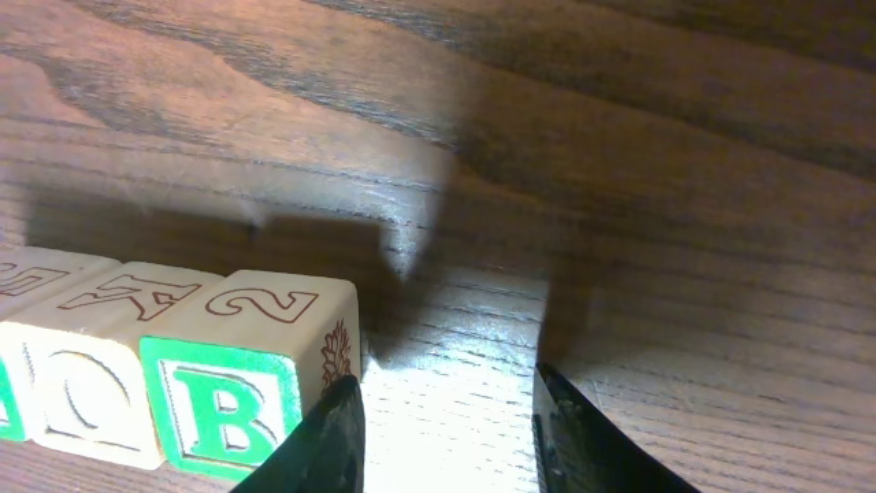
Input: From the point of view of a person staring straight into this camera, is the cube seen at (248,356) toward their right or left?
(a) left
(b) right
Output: b
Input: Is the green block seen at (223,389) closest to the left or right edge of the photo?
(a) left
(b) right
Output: a
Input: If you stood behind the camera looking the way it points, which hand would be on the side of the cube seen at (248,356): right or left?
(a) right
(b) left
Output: b
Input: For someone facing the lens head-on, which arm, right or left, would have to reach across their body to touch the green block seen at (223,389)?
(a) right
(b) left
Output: b
